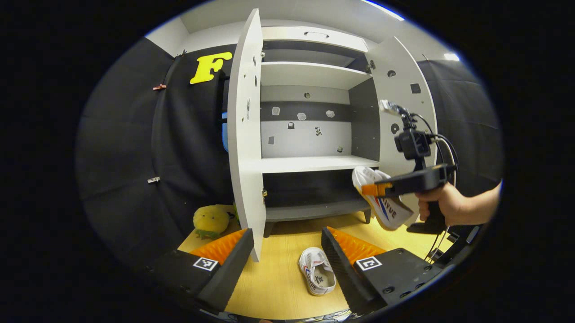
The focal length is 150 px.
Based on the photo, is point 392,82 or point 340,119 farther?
point 340,119

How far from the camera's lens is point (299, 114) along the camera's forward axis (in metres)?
0.714

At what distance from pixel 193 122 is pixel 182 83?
0.371 m

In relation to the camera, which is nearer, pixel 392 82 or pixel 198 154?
pixel 392 82

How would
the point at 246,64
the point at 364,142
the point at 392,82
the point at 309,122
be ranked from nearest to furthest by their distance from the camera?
the point at 246,64 → the point at 392,82 → the point at 364,142 → the point at 309,122

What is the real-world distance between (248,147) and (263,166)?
0.788 ft

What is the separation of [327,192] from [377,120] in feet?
1.469

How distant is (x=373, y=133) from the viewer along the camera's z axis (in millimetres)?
536

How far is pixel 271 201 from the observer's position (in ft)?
1.981

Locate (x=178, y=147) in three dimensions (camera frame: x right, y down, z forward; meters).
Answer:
(-0.692, -0.112, 0.715)

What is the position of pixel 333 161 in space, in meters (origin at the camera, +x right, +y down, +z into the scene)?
(0.191, -0.010, 0.577)

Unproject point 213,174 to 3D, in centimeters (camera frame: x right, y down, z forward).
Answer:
(-45.1, 7.9, 79.7)

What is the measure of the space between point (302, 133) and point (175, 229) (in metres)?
1.117

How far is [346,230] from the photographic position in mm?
522

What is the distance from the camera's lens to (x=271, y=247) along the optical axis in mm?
446

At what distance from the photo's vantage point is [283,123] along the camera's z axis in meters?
0.716

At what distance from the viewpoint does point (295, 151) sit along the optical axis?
29.59 inches

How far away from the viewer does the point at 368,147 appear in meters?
0.590

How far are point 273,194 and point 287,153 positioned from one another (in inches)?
9.93

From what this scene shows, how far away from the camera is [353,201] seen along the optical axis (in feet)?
1.834

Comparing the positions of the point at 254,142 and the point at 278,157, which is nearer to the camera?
the point at 254,142

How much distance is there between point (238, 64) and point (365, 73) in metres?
0.564

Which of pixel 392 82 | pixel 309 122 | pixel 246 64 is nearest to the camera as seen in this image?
pixel 246 64
